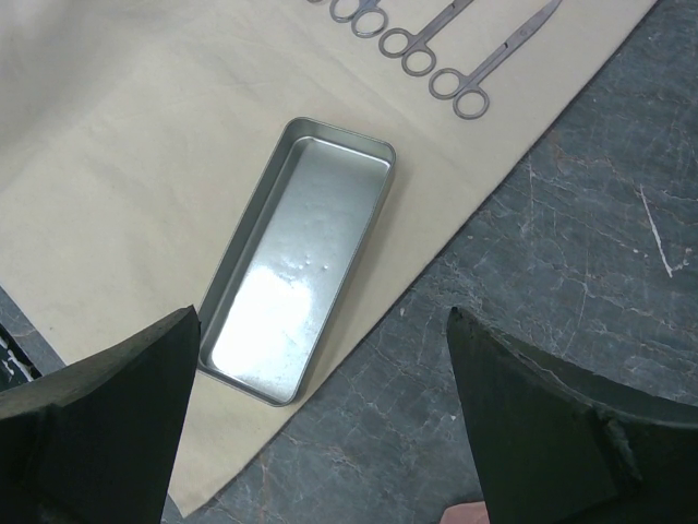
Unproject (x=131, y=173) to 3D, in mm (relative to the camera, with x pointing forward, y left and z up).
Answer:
(384, 182, 74)

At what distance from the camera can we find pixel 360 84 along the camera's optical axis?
388 mm

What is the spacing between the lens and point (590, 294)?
33.6cm

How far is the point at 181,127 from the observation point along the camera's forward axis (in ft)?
1.281

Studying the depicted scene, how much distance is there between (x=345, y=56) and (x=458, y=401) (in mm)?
288

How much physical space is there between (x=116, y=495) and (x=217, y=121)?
0.348 metres

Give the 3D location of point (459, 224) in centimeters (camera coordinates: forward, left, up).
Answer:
(34.8, -8.0, 2.7)

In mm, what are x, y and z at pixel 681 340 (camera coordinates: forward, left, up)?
(324, -222, -52)

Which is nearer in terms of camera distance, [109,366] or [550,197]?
[109,366]

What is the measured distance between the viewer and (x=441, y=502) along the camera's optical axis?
1.015 feet

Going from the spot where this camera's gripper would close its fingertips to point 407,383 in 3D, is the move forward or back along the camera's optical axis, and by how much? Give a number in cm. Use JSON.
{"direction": "forward", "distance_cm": 18.1}

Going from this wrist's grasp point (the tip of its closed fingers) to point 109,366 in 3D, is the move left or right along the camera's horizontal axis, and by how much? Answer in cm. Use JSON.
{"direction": "left", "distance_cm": 4.0}

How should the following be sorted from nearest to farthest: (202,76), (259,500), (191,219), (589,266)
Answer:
(259,500) → (589,266) → (191,219) → (202,76)

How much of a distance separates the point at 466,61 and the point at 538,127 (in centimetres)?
8.0

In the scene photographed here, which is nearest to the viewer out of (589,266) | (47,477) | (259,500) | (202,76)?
(47,477)

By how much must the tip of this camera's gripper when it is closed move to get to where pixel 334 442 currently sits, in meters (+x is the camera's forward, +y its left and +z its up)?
(0.174, 0.002, -0.107)

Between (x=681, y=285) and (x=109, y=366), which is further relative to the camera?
(x=681, y=285)

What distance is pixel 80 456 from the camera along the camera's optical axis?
7.6cm

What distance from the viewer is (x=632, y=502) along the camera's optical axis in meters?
0.063

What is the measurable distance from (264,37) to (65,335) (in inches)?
11.65

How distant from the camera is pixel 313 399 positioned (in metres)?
0.332

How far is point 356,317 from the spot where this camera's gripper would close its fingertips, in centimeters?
19.4

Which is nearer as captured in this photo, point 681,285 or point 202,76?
point 681,285

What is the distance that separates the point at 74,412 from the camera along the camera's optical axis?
7.4 cm

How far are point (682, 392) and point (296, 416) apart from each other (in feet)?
0.841

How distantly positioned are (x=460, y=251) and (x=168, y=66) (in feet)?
0.974

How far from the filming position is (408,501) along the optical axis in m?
0.311
